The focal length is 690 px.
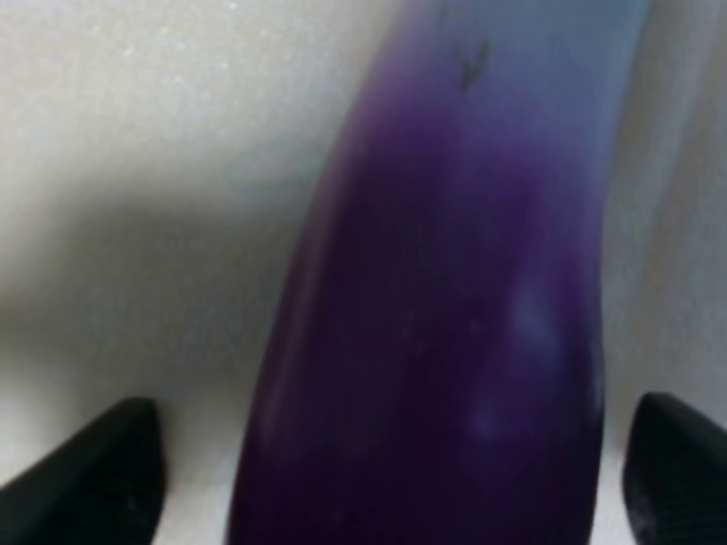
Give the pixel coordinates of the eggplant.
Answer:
[456,341]

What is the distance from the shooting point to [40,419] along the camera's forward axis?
0.404 feet

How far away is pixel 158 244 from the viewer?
121mm

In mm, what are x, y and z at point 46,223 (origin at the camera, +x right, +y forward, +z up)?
(-55, 119, 9)

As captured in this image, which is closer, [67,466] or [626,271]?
[67,466]

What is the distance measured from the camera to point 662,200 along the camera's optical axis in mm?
130

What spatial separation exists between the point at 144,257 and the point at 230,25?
0.139 feet

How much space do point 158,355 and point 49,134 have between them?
0.138 ft

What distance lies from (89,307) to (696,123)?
0.376 feet

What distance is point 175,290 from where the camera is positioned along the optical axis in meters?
0.12

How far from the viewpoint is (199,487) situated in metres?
0.13

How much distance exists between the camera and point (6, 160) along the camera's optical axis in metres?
0.12

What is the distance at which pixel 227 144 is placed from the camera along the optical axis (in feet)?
0.39

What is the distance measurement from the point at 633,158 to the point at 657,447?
0.05 meters

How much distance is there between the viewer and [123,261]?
121 millimetres

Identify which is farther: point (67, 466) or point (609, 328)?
point (609, 328)

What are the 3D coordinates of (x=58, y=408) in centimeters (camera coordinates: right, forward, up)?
(-5.5, 12.3, -2.3)
